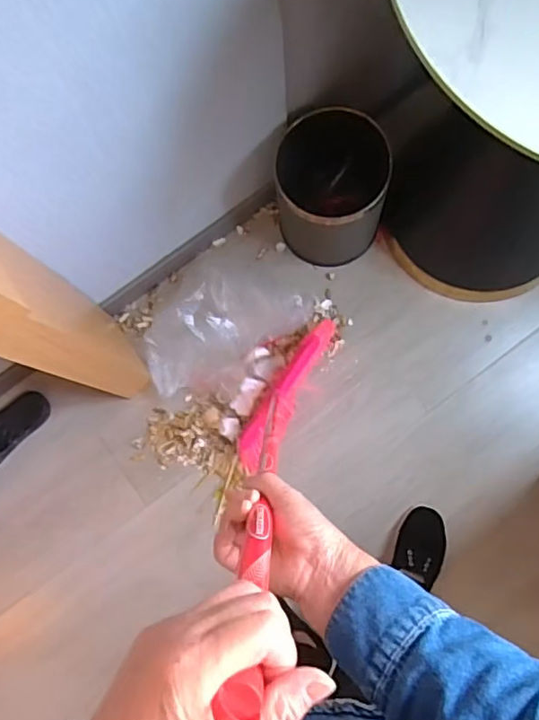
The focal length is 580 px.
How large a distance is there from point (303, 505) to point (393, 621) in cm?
11.1

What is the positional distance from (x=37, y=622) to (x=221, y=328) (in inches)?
31.05

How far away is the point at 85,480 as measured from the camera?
1.259m

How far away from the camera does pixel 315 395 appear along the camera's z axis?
1.208 metres

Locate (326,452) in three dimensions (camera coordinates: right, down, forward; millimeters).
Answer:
(117, 190, 1195)

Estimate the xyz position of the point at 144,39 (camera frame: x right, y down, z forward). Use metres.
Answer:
(-0.140, -0.361, 0.671)

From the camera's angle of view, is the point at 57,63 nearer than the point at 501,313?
Yes

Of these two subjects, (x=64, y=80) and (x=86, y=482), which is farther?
(x=86, y=482)

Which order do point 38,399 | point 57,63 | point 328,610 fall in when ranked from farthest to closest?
point 38,399
point 57,63
point 328,610

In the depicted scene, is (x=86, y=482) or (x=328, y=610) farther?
(x=86, y=482)

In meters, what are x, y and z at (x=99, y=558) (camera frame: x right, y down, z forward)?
(-0.372, 0.436, 1.273)

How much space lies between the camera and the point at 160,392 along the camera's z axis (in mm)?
1201

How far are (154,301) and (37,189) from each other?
17.34 inches

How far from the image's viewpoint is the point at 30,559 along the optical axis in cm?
129.5

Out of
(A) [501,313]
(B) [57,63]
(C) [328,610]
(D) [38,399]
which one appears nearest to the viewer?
(C) [328,610]

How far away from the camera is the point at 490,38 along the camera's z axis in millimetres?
551

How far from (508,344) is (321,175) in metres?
0.490

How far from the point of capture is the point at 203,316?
3.841 feet

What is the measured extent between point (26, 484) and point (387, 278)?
88.8 cm

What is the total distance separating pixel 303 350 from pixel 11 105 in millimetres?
638

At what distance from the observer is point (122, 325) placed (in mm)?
1262

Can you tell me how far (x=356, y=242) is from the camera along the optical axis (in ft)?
3.872

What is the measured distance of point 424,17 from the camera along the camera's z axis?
1.815ft
